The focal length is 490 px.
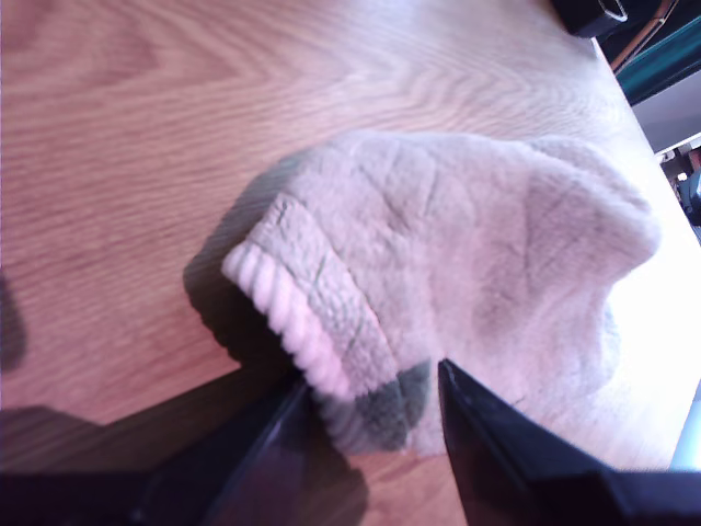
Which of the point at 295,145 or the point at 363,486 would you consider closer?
the point at 363,486

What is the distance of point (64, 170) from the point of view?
0.126 metres

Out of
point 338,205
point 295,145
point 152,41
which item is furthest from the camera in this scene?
point 295,145

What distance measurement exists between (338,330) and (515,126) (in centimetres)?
28.3

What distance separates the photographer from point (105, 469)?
108 millimetres

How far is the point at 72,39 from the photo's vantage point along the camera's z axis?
5.55 inches

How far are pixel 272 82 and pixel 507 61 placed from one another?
26.8cm

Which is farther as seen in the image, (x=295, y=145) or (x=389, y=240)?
(x=295, y=145)

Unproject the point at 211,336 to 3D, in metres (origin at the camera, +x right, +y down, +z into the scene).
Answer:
(-0.040, 0.019, 0.136)

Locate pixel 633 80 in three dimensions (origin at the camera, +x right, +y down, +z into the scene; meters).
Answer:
(0.826, -0.564, 1.492)

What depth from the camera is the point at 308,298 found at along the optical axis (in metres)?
0.125

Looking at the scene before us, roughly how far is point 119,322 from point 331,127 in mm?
123

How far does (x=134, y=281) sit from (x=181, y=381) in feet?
0.093

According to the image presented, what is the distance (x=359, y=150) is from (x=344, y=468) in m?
0.096

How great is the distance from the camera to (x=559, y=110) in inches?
17.43

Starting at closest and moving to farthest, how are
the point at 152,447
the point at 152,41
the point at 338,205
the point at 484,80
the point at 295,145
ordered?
the point at 152,447
the point at 338,205
the point at 152,41
the point at 295,145
the point at 484,80

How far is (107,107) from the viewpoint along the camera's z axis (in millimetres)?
141

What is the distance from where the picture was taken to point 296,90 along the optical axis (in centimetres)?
20.1

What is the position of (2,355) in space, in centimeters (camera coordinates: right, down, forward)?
(-7.3, 1.8, 10.3)

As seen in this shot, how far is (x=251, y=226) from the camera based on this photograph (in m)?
0.160

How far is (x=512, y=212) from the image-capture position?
16.4 cm

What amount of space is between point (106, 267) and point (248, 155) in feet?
0.215
